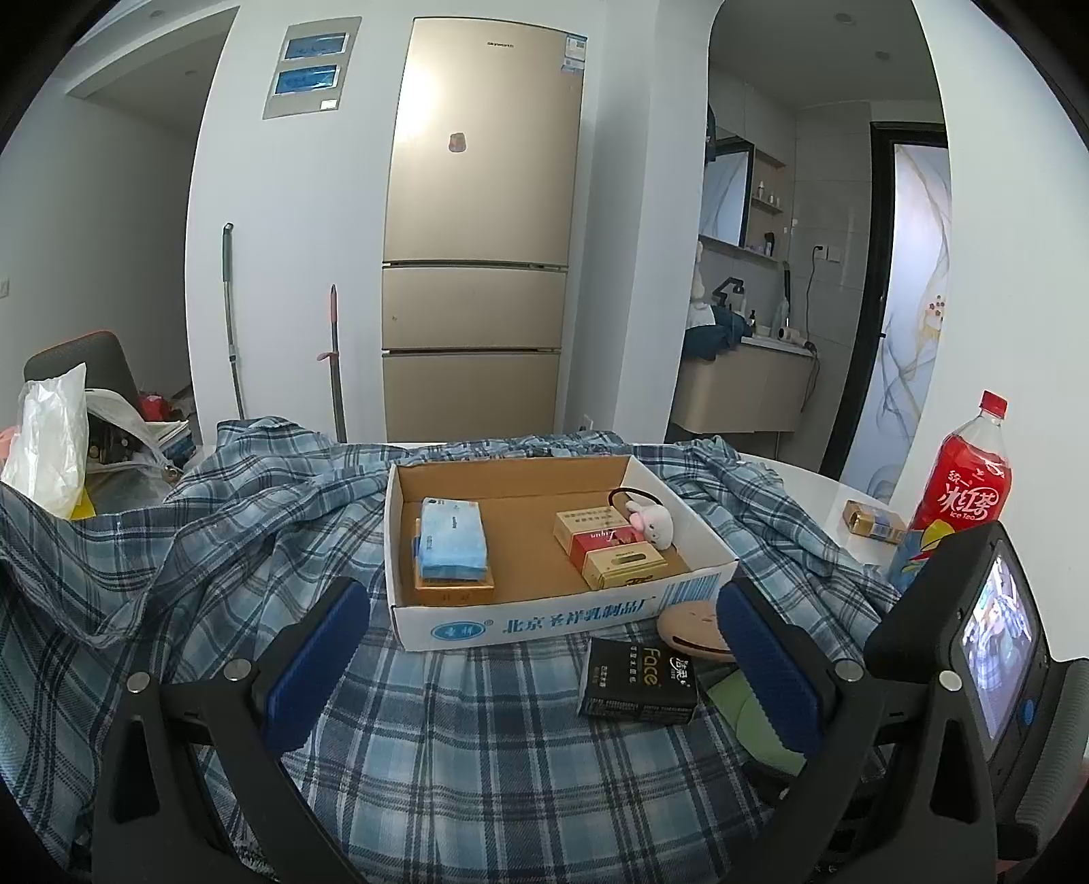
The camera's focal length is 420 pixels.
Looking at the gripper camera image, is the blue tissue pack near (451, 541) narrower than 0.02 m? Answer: nope
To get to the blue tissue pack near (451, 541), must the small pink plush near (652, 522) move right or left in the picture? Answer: left
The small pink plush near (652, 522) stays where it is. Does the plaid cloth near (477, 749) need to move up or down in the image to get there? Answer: up
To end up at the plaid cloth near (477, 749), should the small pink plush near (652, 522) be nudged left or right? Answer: left
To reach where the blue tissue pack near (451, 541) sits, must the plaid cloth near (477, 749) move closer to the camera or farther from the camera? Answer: farther
